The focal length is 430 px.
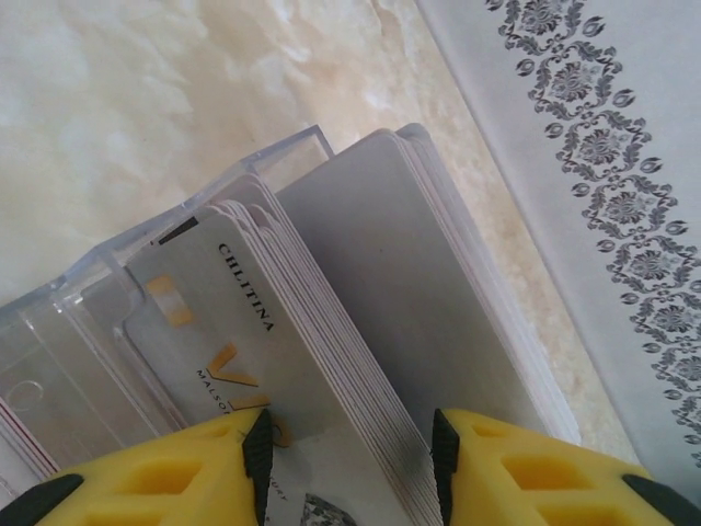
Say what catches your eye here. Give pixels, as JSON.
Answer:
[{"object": "clear acrylic tray", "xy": [99, 318]}]

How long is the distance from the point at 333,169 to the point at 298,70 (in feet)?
0.533

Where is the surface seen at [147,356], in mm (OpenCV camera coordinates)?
(-44, 19, 93)

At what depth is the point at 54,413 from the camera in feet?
0.399

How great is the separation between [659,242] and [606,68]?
0.156 metres

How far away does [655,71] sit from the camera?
0.319m

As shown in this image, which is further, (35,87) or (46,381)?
(35,87)

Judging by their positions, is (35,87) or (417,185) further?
(35,87)

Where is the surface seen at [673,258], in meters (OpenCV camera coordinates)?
(0.282, -0.008, 0.373)

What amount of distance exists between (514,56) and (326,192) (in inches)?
13.31

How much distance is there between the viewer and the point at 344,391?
86mm

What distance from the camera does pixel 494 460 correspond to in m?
0.068

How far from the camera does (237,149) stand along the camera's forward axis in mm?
201

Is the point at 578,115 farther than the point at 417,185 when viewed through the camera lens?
Yes

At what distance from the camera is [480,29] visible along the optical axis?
0.368 meters

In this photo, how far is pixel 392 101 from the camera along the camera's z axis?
0.970 feet

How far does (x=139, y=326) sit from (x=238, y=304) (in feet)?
0.082

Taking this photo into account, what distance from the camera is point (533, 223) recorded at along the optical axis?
1.320 ft
